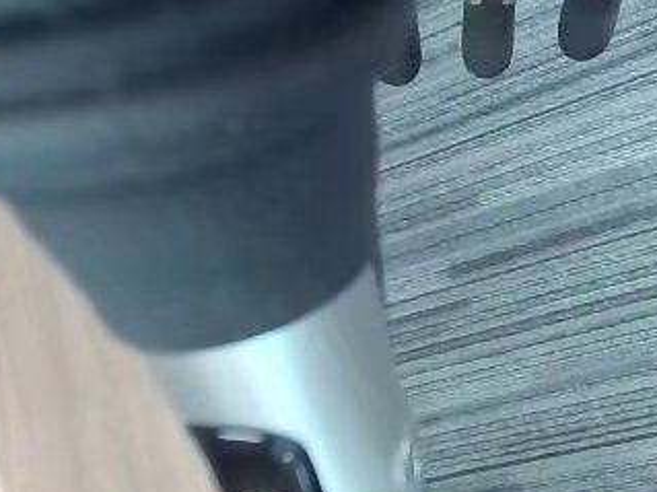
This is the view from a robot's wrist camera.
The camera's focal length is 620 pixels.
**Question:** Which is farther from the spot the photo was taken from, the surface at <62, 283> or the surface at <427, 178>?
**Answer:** the surface at <62, 283>

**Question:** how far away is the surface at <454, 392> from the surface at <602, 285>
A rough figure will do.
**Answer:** 18 cm

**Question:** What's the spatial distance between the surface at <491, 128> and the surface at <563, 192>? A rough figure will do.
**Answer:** 9 cm

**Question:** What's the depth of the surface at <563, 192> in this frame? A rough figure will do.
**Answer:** 56 cm

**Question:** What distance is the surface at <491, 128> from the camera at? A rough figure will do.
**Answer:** 58 cm

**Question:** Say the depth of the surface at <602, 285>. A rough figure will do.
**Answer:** 54 cm

